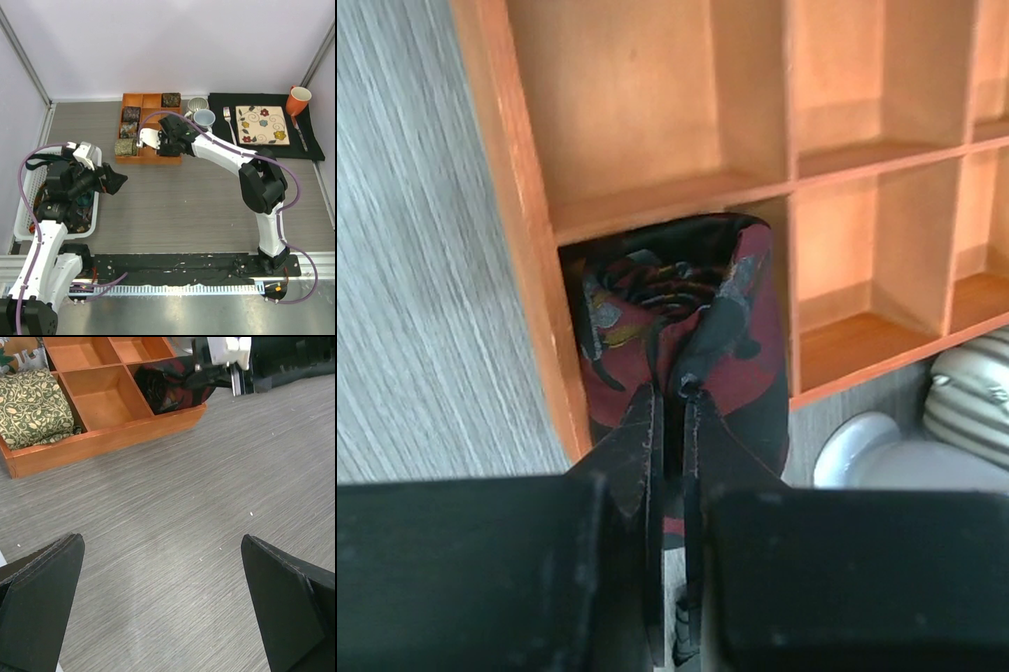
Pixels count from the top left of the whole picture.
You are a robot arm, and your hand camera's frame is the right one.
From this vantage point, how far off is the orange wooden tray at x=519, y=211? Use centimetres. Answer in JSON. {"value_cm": 15.4}
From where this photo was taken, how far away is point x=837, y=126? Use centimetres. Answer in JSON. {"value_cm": 23.4}
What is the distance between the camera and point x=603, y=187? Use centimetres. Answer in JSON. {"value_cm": 20.0}
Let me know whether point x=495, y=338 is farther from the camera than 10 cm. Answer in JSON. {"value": true}
